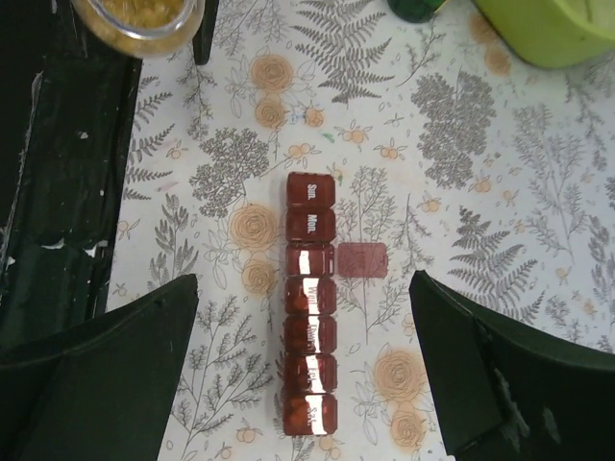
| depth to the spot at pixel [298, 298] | 28.7 cm. |
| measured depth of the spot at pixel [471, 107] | 37.5 cm. |
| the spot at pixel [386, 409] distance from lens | 30.4 cm. |
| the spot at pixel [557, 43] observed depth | 34.8 cm. |
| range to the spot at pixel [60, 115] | 30.9 cm. |
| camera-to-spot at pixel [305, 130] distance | 34.1 cm. |
